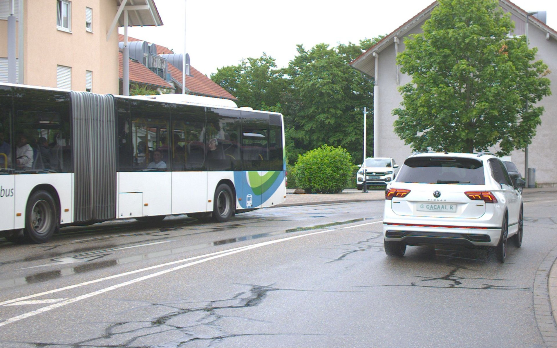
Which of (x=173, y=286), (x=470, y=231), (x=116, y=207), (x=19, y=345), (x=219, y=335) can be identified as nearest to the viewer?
(x=19, y=345)

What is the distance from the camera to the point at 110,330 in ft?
29.1

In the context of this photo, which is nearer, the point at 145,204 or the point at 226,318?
the point at 226,318

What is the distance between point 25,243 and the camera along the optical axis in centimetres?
1778

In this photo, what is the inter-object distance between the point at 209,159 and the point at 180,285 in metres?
12.3

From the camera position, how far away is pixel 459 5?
161ft

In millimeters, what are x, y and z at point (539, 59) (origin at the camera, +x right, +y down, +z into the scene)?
(13019, -5495, 49312)

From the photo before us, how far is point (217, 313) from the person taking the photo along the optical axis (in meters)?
9.90

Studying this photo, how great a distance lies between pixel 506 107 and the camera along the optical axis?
46715mm

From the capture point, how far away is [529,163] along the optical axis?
197ft

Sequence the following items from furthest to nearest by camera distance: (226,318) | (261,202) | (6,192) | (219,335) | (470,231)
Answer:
(261,202)
(6,192)
(470,231)
(226,318)
(219,335)

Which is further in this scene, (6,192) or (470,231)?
(6,192)

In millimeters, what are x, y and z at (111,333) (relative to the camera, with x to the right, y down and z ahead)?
(-1425, 1397, 8593)

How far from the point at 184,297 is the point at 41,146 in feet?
25.5

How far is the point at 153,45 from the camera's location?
79.3 metres

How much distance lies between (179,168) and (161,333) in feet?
42.7

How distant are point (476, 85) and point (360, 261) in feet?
118

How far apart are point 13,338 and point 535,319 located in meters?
4.99

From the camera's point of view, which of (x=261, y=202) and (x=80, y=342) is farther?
(x=261, y=202)

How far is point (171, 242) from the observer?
1777 cm

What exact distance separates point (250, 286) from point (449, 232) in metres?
3.50

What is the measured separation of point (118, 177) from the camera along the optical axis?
1962 cm

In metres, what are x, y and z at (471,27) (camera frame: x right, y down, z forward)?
(9.21, -6.72, 47.08)
